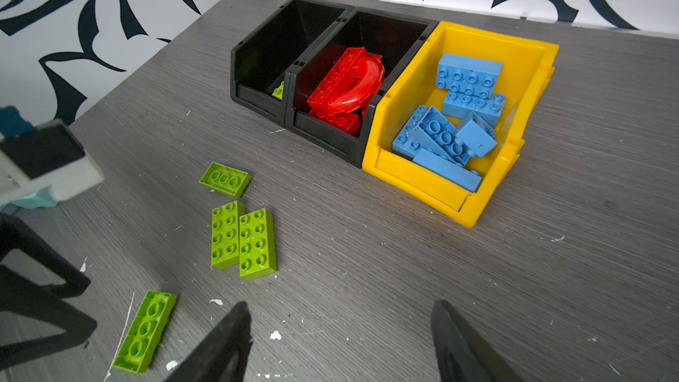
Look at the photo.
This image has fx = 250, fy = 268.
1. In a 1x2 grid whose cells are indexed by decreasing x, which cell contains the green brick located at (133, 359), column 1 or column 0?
column 1
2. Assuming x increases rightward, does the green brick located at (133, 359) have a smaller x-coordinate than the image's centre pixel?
yes
